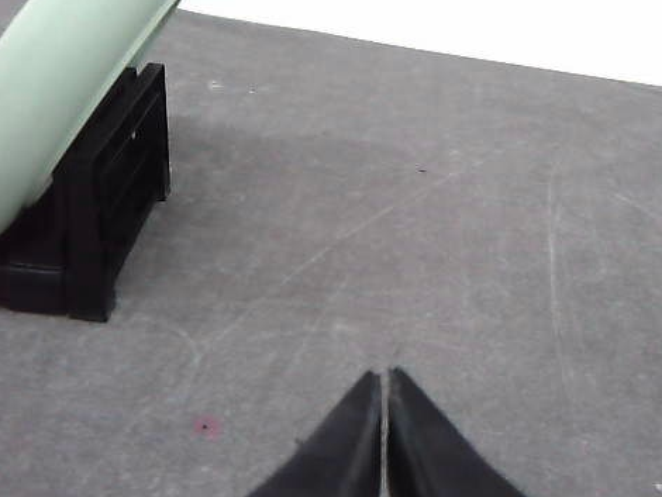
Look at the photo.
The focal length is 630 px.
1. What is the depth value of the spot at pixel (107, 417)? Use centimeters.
Estimated at 25.1 centimeters.
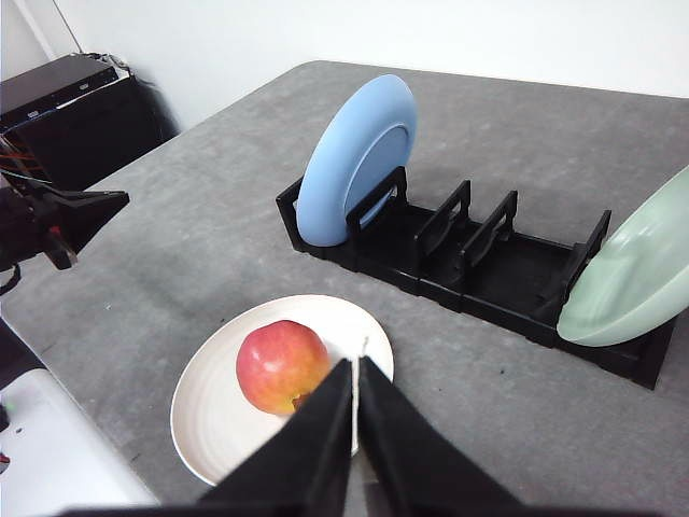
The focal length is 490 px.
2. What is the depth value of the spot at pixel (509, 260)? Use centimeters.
Estimated at 50.5 centimeters.
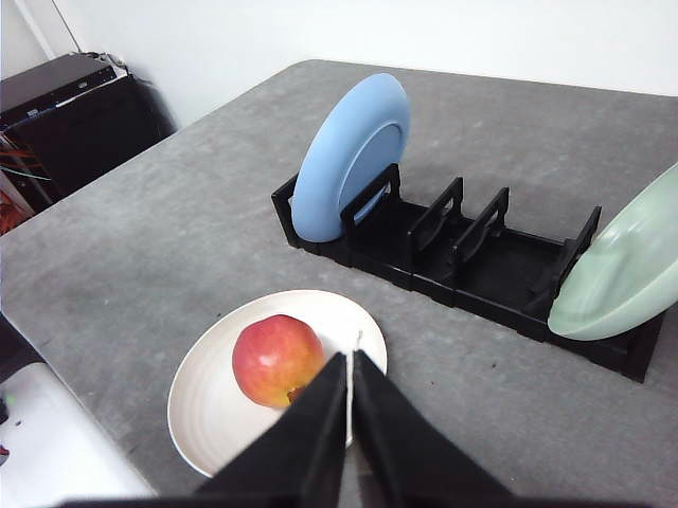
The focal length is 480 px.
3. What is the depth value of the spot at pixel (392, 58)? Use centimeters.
Estimated at 95.7 centimeters.
